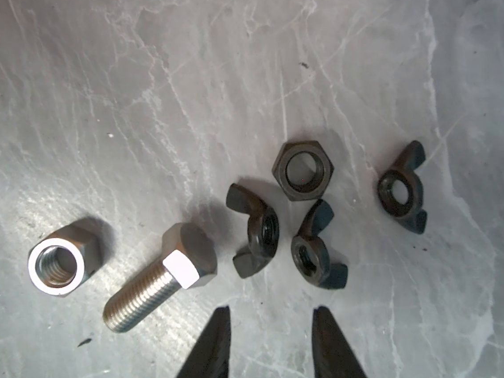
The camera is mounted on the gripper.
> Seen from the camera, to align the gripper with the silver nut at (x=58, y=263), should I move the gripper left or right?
Left
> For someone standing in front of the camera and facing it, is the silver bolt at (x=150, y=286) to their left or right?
Right
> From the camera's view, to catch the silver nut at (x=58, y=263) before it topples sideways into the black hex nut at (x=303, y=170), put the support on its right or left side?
Right
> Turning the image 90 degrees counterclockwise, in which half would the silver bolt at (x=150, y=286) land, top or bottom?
Bottom
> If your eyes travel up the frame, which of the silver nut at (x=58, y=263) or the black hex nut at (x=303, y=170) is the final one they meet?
The black hex nut
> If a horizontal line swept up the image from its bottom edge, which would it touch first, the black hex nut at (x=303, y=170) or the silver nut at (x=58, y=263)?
The silver nut
